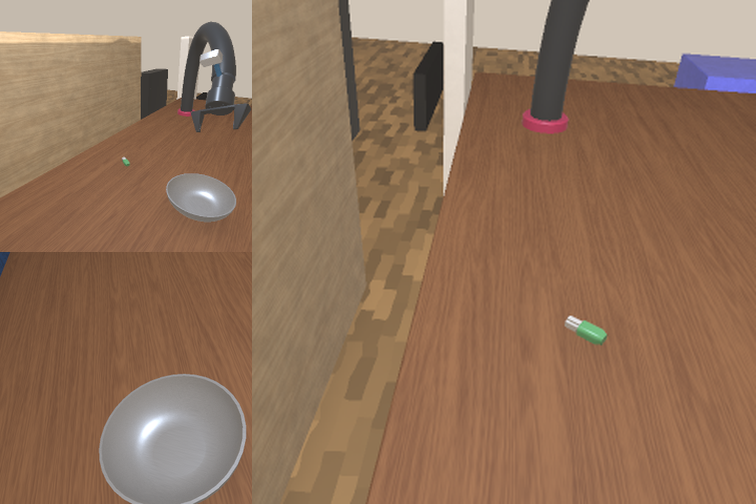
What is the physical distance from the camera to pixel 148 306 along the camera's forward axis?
0.54 m

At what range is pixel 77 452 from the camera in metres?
0.40

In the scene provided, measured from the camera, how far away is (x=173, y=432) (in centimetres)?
35.8

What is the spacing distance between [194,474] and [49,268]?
632 millimetres

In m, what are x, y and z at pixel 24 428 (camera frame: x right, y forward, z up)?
(-0.138, 0.462, -0.069)

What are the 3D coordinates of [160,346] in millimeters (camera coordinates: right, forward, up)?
(50, 463, 46)

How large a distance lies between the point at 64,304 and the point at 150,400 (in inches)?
13.79

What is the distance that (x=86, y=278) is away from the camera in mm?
682

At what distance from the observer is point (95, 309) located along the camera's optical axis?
0.59m

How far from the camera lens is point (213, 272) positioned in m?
0.53

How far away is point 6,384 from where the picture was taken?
54.4 cm

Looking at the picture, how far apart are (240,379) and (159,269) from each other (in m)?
0.31

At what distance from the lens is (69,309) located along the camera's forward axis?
62.7cm

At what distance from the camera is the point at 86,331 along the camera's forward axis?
557 millimetres

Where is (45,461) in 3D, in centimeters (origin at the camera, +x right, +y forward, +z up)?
(-9.8, 40.9, -10.2)
